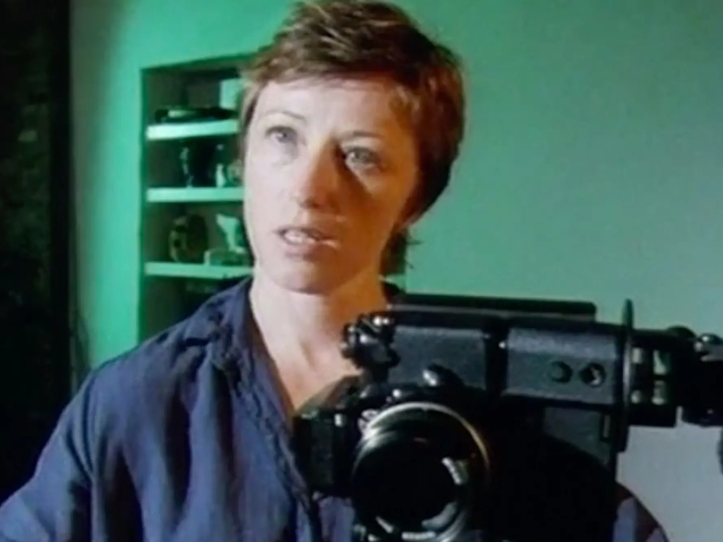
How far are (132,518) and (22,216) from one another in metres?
2.28

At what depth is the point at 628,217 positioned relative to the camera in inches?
69.0

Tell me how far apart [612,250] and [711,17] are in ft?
1.20

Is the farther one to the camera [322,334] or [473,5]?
[473,5]

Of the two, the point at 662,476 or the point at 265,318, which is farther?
the point at 662,476

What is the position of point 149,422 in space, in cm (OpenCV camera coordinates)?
(-13, 9, 69)

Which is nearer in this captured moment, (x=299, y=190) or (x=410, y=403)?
(x=410, y=403)

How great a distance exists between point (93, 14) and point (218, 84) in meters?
0.39

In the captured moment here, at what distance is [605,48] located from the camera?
1.78 meters

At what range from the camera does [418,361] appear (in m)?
0.55

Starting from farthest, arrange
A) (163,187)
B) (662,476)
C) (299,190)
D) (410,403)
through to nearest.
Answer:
(163,187) → (662,476) → (299,190) → (410,403)

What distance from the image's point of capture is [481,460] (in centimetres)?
52

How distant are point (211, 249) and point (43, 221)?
0.49 meters

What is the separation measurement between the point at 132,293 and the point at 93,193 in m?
0.28

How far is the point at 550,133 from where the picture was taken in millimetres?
1832

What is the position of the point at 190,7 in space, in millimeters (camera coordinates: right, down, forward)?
(-367, -566, 2474)

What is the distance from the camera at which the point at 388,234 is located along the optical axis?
2.48 feet

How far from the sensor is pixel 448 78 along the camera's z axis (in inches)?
29.8

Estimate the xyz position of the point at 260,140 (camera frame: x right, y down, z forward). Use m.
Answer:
(-0.06, -0.08, 0.73)

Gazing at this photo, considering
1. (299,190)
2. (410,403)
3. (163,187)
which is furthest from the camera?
(163,187)

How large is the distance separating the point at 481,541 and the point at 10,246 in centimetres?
252

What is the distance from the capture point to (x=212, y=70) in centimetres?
258

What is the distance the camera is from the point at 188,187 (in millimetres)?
2552
